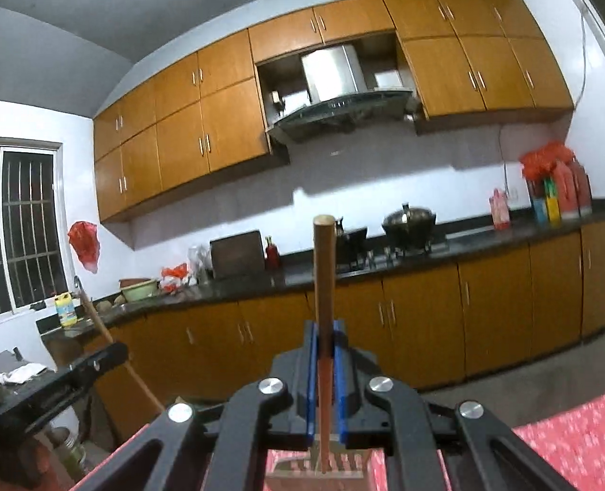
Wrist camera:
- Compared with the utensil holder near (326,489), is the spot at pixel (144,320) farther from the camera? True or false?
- true
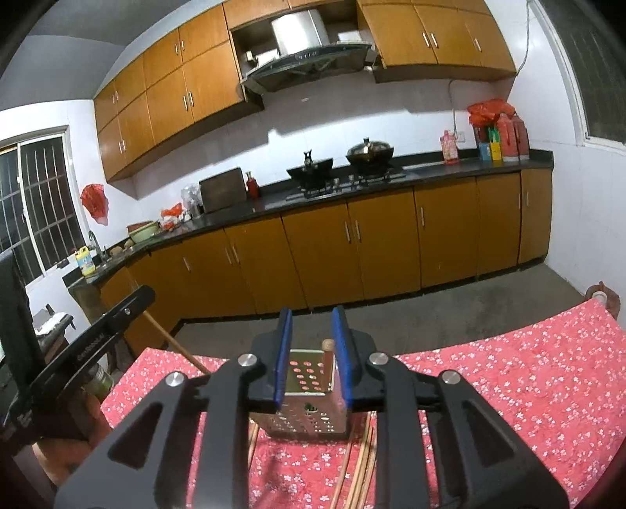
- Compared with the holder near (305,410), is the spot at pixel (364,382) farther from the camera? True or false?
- false
